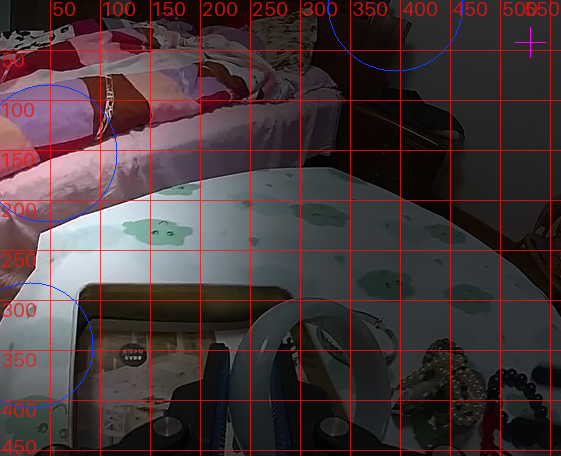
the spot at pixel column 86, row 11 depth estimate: 258.7 centimeters.
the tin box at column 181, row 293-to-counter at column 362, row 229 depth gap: 18.8 centimeters.
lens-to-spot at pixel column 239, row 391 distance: 9.9 centimeters.
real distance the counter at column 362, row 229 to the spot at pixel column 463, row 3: 175.2 centimeters.
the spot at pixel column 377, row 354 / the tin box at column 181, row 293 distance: 14.7 centimeters.
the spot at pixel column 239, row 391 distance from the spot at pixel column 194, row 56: 139.8 centimeters.
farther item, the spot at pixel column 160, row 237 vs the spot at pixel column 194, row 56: The spot at pixel column 194, row 56.
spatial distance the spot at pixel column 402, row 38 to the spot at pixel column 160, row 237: 170.6 centimeters.
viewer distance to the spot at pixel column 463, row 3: 144.9 centimeters.
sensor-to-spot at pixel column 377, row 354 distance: 14.1 centimeters.
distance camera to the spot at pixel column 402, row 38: 156.6 centimeters.
